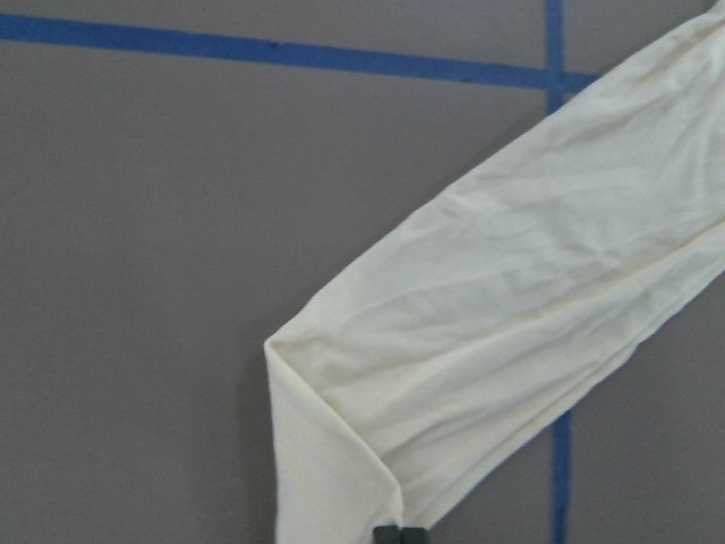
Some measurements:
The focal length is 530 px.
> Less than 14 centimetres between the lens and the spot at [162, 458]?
Nope
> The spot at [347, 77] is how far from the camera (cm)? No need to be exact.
23 centimetres
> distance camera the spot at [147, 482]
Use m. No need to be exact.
0.20 metres
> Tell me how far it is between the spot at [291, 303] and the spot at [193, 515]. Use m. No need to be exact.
0.09 metres
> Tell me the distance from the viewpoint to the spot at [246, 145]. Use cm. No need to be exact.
21 centimetres
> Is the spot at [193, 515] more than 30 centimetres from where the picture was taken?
Nope
